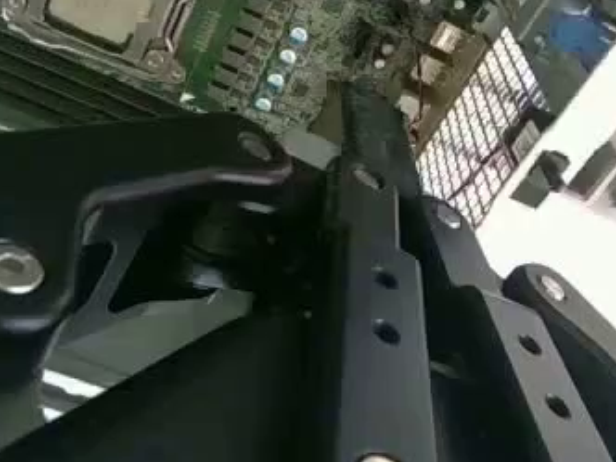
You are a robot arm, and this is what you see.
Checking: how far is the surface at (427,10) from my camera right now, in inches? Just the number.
13.2
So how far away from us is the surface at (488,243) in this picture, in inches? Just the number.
9.0
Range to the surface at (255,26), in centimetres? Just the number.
34.0
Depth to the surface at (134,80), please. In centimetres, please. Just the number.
36.6
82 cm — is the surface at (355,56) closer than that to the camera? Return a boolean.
True
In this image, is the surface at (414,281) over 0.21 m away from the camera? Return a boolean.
False
